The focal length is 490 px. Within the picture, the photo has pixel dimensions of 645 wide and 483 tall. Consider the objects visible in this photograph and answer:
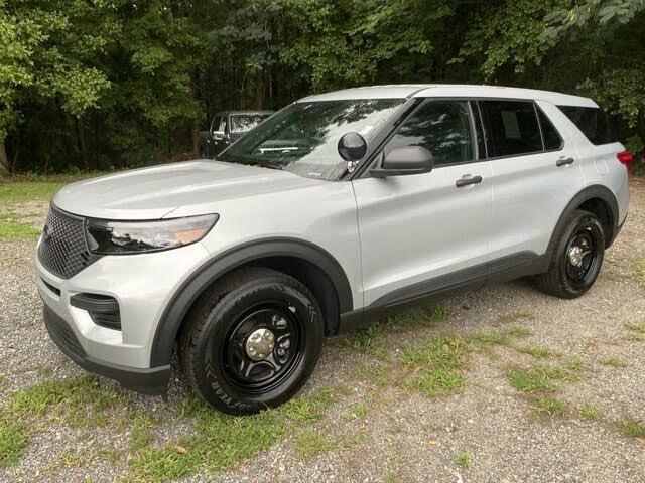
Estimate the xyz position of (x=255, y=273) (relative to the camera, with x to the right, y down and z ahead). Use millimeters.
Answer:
(-351, 166, 2572)

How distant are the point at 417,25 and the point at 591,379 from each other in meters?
12.3

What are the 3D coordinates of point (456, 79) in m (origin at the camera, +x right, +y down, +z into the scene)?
(4.12, -4.99, 15.15)

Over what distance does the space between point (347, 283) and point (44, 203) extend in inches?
340

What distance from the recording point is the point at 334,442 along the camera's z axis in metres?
2.46

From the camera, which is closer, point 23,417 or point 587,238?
point 23,417

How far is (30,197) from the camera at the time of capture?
10.3 m

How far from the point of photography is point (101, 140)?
20.7 meters

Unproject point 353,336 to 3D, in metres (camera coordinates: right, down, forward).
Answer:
(0.22, 0.69, 3.55)

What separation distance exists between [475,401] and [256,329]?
1318mm

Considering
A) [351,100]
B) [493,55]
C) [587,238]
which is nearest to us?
[351,100]

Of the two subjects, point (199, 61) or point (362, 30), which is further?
point (199, 61)

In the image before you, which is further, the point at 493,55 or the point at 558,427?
the point at 493,55

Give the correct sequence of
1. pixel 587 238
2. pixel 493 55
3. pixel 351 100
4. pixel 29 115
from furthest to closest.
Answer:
pixel 29 115 > pixel 493 55 > pixel 587 238 > pixel 351 100

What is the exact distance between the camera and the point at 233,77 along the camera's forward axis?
23688 millimetres

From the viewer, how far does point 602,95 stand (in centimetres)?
1184

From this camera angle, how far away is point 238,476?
2246 millimetres

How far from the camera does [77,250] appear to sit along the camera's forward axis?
239 centimetres

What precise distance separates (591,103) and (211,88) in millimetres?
22099

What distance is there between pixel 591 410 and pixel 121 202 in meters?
2.73

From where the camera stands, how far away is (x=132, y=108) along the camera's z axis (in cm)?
1808

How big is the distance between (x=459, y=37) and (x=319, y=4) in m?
4.30

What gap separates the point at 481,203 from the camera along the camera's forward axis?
3352mm
